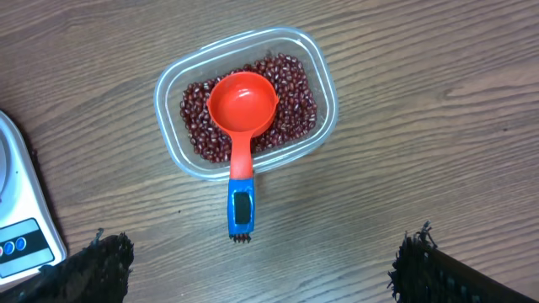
Prompt: Does the end effector need a leftward or rightward shift to align with the scoop?
Response: left

Prompt: How much space is there between your fingertips and the scale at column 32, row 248? In cm, please. Leave out the unit.
Response: 35.2

Prompt: The scoop: how far above or below the gripper axis, as the wrist camera sees it? In cm, please. Leave out the unit. Count down as positive.
Response: -0.2

Prompt: How much approach distance remains between the fingertips and the scoop? In cm, please. Leave out the unit.
Response: 19.9

